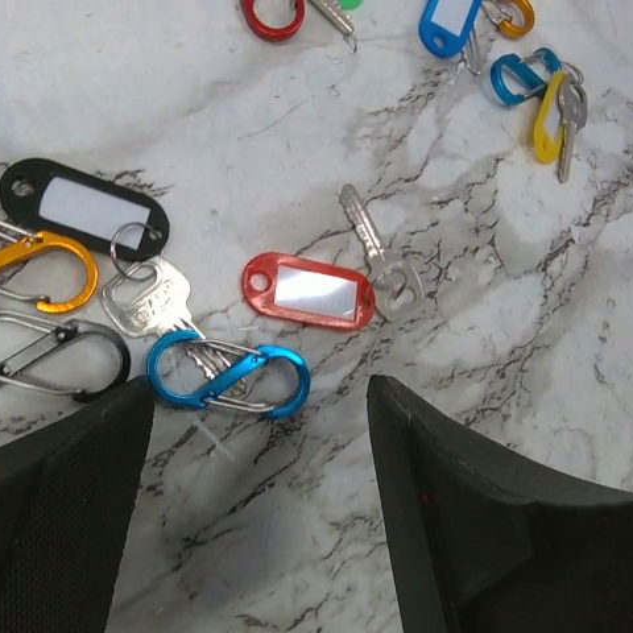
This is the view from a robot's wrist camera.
If the picture loses rows of pixels from its bottom, does the metal key at <383, 263> outlast the blue carabiner at <210, 394>? yes
Moving the center of a region of interest from the red carabiner at <267, 32> over to the orange carabiner at <25, 244>, is the horizontal move to the right or left? left
Which side of the photo, bottom or top, should a crop start from so that the metal key at <383, 263> disappears before the blue carabiner at <210, 394>? top
If the image were rotated 180 degrees, which side of the red carabiner at <267, 32> would the orange carabiner at <25, 244> be on, left or right? right
Numbering the items starting from the image's left edge, which gets number 1, the metal key at <383, 263> or the blue carabiner at <210, 394>? the blue carabiner
If the metal key at <383, 263> slid into the blue carabiner at <210, 394>, which way would the blue carabiner at <210, 394> get knocked from the camera's view, right or left? left
